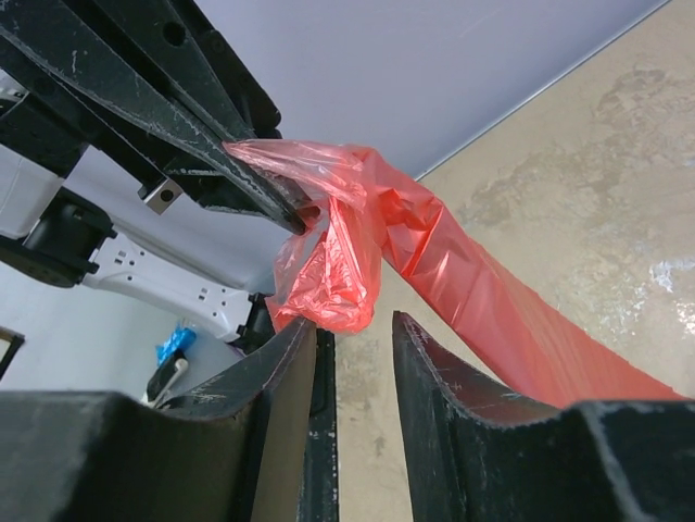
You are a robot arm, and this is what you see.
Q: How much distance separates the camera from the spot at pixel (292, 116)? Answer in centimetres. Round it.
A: The depth is 69 centimetres.
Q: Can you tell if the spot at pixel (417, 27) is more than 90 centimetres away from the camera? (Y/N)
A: N
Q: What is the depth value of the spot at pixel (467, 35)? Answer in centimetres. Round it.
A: Its depth is about 62 centimetres.
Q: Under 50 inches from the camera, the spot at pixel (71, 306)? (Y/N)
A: N
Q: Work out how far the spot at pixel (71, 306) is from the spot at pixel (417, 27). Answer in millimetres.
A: 1786 millimetres or so.
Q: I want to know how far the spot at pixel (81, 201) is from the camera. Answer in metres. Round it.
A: Estimated at 0.48 metres.
